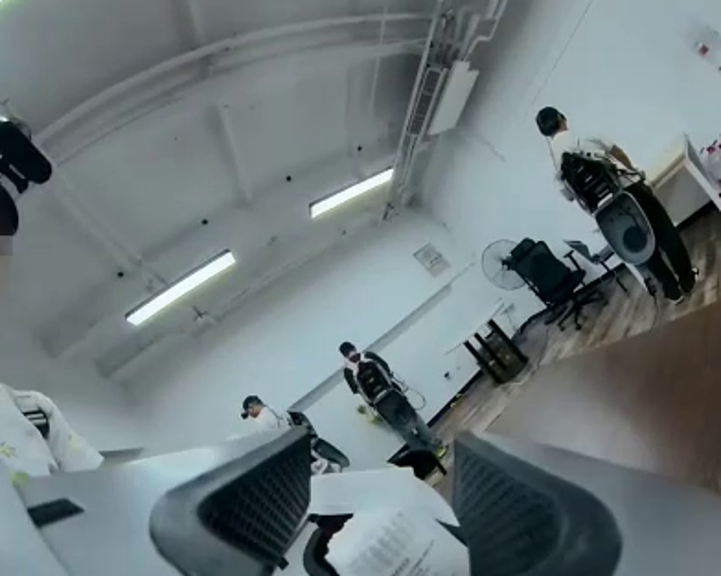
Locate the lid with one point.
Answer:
(407, 562)

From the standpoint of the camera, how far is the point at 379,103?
291.1 centimetres

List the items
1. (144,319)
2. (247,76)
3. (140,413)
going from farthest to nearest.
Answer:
(140,413), (144,319), (247,76)

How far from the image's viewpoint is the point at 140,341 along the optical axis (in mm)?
3284

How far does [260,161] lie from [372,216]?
2089 millimetres

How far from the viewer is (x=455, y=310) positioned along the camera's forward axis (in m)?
4.10

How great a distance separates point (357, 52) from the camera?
2065 mm

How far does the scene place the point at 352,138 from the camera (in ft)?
10.29

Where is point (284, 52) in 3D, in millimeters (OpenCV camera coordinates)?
(-658, -1936, 1879)

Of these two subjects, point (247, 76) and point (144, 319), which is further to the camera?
point (144, 319)

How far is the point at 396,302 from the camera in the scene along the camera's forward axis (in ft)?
13.27

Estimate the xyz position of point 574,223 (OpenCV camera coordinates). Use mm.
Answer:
(2472, -763, 2670)

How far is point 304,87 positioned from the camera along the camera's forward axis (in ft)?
7.42

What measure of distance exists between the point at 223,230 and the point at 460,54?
3146 millimetres

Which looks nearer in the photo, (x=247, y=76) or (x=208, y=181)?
(x=247, y=76)

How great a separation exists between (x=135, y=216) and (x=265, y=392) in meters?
2.58

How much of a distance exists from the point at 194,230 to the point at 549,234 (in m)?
4.17

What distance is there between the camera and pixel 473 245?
4267 millimetres
